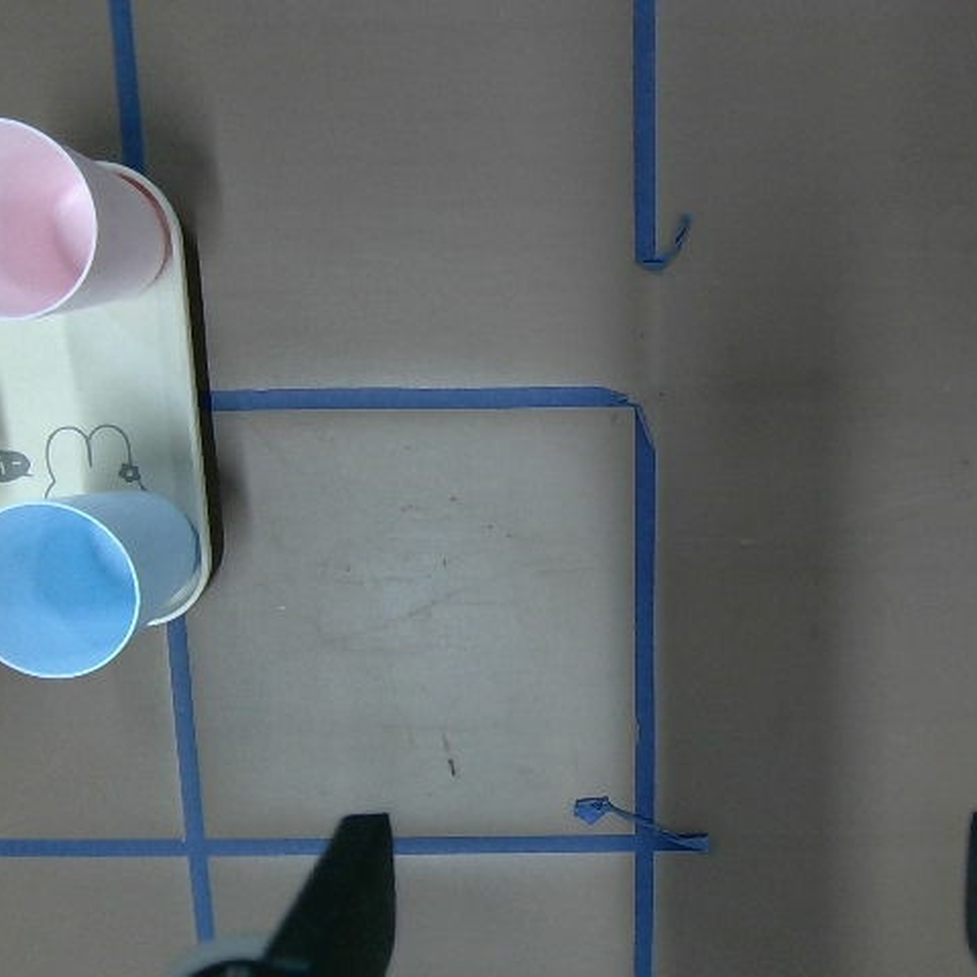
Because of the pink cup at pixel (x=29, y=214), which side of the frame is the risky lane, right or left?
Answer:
left
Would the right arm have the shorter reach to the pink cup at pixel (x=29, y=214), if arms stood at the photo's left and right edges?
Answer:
no
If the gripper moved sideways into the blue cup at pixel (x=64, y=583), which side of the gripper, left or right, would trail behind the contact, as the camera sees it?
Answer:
right
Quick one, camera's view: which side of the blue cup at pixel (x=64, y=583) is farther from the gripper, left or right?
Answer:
left
